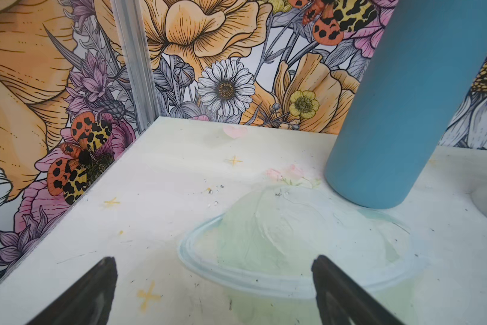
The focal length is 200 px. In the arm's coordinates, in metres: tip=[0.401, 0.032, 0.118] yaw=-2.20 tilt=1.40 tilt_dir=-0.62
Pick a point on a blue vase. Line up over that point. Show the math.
Blue vase: at (439, 36)
Going straight down, the gripper lands: below the image
Offset right in the image ≈ 0.185 m
Offset up in the image ≈ 0.142 m
Image right, in the arm's axes = (cos(yaw), sin(yaw)) = (cos(-2.20), sin(-2.20)) = (-0.589, -0.808)
Image up, in the arm's axes = (-sin(yaw), cos(yaw)) = (0.808, -0.589)
Move = offset right · image right + offset up · image up = 0.185 · (-0.589, -0.808) + 0.142 · (0.808, -0.589) = (0.006, -0.233) m
Target = tip + move = (0.401, 0.032) + (0.006, -0.233) = (0.407, -0.201) m
Length of the move = √(0.006² + (-0.233)²) = 0.233 m
Already lined up (within 0.02 m)? 0.233 ≥ 0.02, so no
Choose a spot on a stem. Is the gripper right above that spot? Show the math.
Stem: at (313, 44)
Going straight down, the gripper lands: below the image
Offset right in the image ≈ 0.174 m
Offset up in the image ≈ 0.356 m
Image right, in the arm's axes = (cos(yaw), sin(yaw)) = (cos(-2.20), sin(-2.20)) = (-0.589, -0.808)
Image up, in the arm's axes = (-sin(yaw), cos(yaw)) = (0.808, -0.589)
Move = offset right · image right + offset up · image up = 0.174 · (-0.589, -0.808) + 0.356 · (0.808, -0.589) = (0.185, -0.350) m
Target = tip + move = (0.401, 0.032) + (0.185, -0.350) = (0.586, -0.318) m
Length of the move = √(0.185² + (-0.350)²) = 0.396 m
Lined up (within 0.02 m)? 0.396 ≥ 0.02, so no
